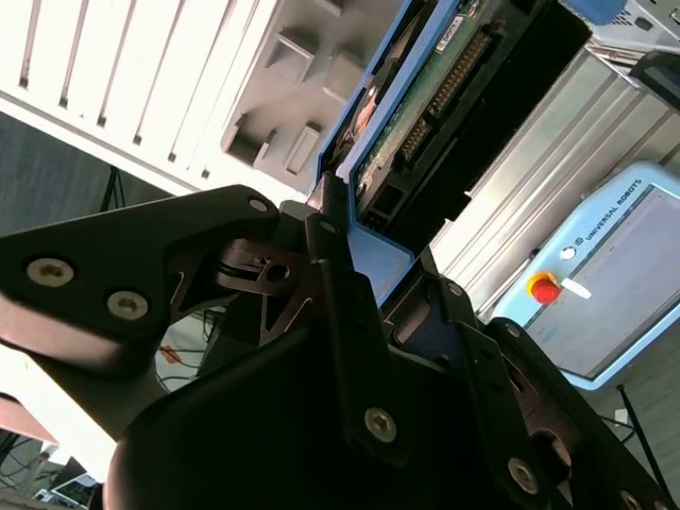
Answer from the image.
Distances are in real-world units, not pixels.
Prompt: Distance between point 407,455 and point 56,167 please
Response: 158.6 cm.

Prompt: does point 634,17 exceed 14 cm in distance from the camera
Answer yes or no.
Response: Yes.

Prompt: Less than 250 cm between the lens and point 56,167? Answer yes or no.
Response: Yes.

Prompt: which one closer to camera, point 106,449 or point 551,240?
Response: Point 106,449.

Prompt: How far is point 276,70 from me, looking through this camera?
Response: 41.3 cm.

